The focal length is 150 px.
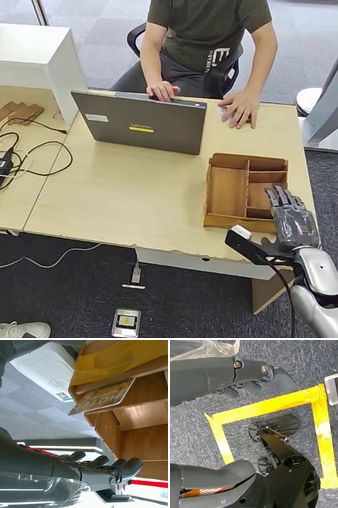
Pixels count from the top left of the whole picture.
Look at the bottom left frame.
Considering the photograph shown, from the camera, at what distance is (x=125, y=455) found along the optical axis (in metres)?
0.180

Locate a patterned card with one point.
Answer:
(103, 397)

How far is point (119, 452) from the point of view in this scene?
187 mm

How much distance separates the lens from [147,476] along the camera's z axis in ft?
0.565

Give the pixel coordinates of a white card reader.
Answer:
(45,369)

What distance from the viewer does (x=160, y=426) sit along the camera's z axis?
165 mm
